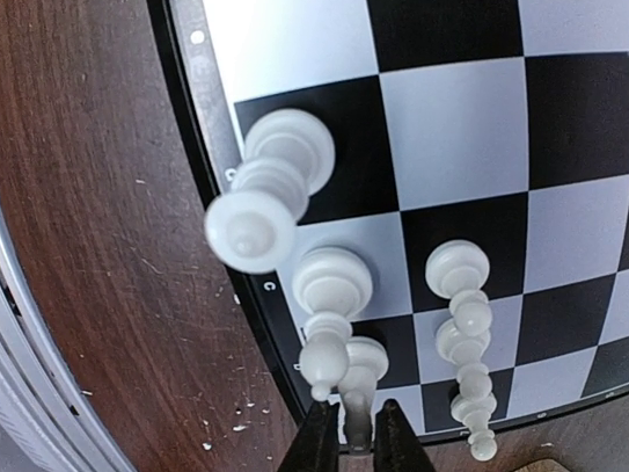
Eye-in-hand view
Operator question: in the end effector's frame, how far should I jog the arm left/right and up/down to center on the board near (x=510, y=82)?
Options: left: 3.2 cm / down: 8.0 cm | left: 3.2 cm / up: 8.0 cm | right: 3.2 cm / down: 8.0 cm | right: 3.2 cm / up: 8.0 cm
right: 3.2 cm / up: 8.0 cm
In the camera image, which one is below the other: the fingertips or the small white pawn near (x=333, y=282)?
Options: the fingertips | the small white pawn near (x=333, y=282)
the fingertips
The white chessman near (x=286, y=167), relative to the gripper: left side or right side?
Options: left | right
left
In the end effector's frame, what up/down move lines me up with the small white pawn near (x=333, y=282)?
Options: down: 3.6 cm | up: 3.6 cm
up: 3.6 cm
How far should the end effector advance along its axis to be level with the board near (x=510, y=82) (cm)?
1.8 cm
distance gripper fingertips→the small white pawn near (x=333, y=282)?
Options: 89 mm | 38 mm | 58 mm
38 mm
